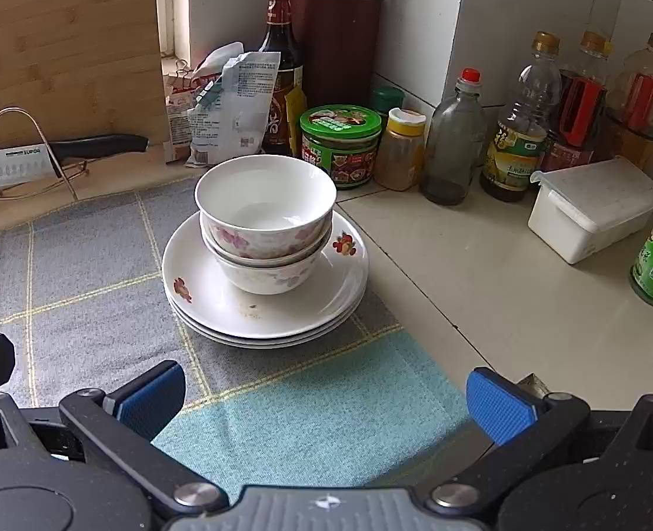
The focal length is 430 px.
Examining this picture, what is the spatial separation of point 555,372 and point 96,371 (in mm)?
413

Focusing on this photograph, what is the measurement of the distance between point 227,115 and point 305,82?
12.0 centimetres

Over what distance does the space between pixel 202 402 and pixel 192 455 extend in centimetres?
4.5

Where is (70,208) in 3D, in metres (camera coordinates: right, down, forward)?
(-0.324, -0.073, 0.483)

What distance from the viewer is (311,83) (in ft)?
1.874

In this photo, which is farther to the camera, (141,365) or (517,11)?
(517,11)

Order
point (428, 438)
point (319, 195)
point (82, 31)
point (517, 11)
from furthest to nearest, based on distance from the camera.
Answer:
point (517, 11) → point (82, 31) → point (319, 195) → point (428, 438)

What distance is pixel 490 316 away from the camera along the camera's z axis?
415 mm

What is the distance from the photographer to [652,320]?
42.3 cm

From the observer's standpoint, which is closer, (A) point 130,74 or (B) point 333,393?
(B) point 333,393

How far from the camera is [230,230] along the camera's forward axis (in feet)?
1.014

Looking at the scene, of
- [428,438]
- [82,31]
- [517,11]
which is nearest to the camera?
[428,438]

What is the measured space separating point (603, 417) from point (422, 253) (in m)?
0.402

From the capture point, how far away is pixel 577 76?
47.6 centimetres

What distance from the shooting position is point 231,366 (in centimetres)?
34.9

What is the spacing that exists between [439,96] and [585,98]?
0.205 metres

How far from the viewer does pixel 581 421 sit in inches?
3.00

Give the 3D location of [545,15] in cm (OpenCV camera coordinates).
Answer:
(31.3, -35.8, 49.6)

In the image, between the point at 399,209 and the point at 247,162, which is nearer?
the point at 247,162

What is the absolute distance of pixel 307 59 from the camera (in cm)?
55.0

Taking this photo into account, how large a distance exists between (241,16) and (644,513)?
0.670m

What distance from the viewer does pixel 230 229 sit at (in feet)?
1.014

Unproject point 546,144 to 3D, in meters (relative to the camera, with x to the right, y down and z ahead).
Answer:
(0.303, -0.166, 0.533)
